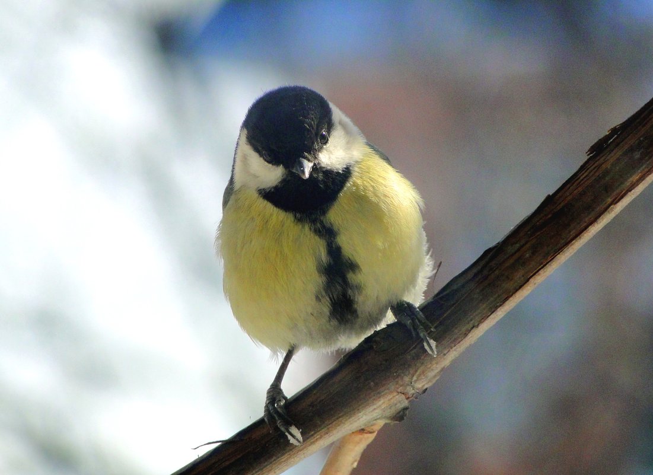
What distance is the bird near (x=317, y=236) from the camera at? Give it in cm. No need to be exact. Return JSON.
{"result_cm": 25}

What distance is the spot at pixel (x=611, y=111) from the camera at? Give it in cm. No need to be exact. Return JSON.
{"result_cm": 31}

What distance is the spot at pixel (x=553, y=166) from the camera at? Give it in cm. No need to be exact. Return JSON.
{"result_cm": 31}

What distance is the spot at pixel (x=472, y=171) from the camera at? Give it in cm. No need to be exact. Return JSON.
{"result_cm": 31}

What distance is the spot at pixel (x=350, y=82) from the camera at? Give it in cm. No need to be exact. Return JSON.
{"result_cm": 33}

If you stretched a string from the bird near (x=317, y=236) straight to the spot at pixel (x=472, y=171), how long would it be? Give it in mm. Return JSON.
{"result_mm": 88}

